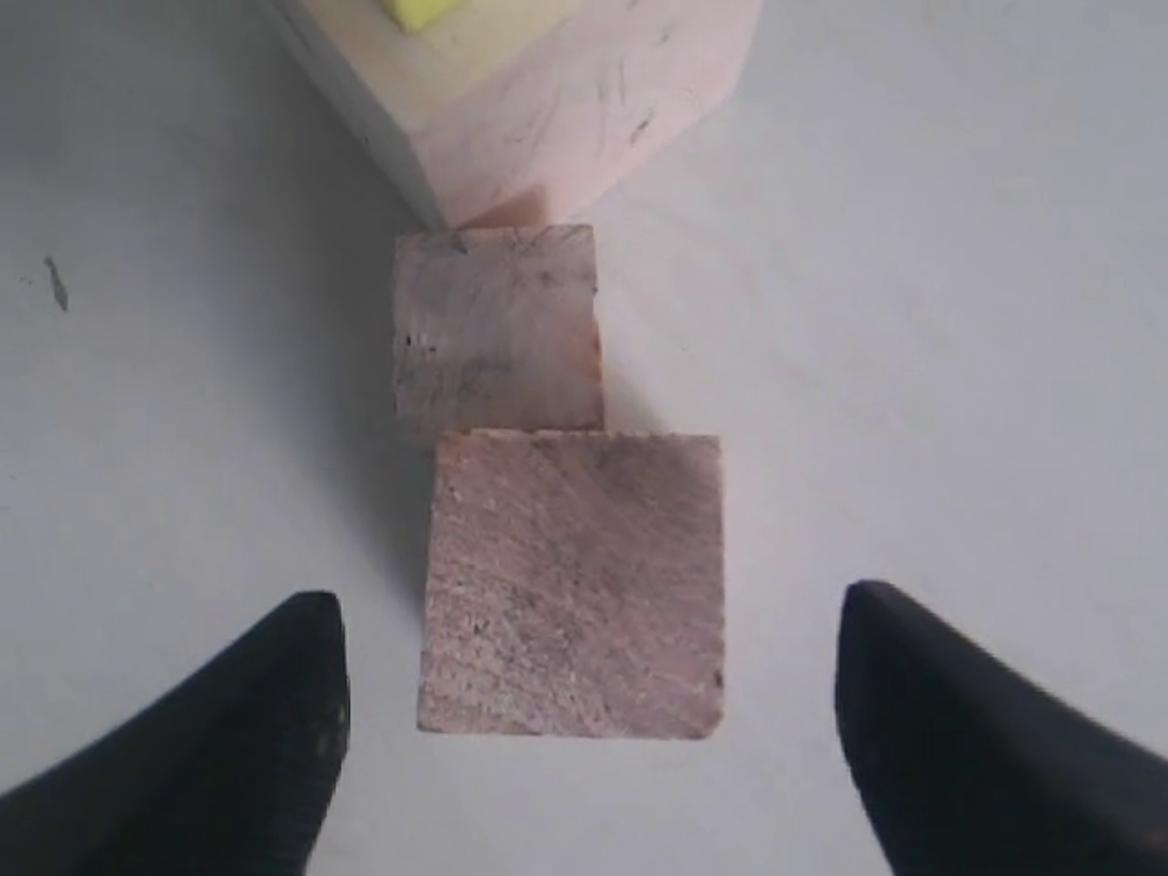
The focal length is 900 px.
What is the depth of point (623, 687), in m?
0.14
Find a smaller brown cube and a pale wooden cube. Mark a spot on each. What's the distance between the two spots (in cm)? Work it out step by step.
Smaller brown cube: pixel (497, 329), depth ≈ 16.4 cm
Pale wooden cube: pixel (568, 93), depth ≈ 15.5 cm
Offset in the image plane ≈ 4.2 cm
Depth offset = 16.4 − 15.5 = 0.9 cm
Total distance = √(offset in the image plane² + depth offset²) = √(4.2² + 0.9²) = 4.3 cm
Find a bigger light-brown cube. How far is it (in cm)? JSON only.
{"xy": [575, 584], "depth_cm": 14.5}
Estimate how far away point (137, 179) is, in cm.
21.6
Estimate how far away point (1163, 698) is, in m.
0.19
